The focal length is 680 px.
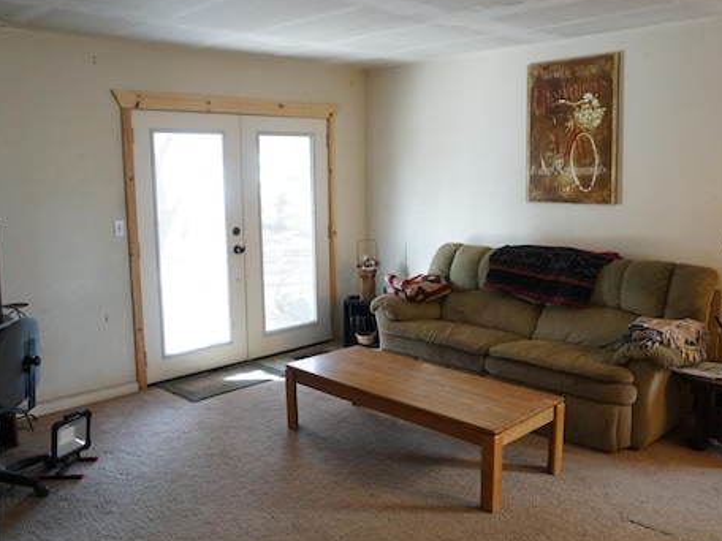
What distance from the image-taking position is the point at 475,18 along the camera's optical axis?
387 centimetres

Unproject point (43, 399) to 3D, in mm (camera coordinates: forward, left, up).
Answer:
(4425, 2035, -827)

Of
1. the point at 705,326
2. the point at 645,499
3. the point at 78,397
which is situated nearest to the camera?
the point at 645,499

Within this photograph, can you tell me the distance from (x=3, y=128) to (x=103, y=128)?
0.61 m

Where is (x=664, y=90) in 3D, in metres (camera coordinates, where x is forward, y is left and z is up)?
(4.21, -1.90, 1.12)

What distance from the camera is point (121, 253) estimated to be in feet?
15.5

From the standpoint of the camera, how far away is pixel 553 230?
4.87 metres

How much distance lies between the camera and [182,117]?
489 centimetres

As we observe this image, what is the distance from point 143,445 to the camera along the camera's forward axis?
3.90 metres

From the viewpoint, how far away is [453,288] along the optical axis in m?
5.15

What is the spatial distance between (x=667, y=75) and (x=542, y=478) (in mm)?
2592

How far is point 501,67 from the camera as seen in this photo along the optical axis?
16.5 ft

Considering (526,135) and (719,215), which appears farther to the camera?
(526,135)

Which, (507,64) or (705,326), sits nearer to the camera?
(705,326)

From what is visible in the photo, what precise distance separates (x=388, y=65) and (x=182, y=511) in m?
3.98

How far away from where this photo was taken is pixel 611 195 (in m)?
4.51

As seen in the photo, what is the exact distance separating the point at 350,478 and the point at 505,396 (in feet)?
2.90

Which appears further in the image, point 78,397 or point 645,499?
point 78,397

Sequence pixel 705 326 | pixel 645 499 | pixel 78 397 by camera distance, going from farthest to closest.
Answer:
1. pixel 78 397
2. pixel 705 326
3. pixel 645 499

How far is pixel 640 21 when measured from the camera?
13.1 ft

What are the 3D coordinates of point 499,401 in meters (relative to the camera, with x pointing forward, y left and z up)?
(3.39, -0.69, -0.65)

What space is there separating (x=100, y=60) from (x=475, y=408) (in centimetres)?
327

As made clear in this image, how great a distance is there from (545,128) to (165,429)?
322 centimetres
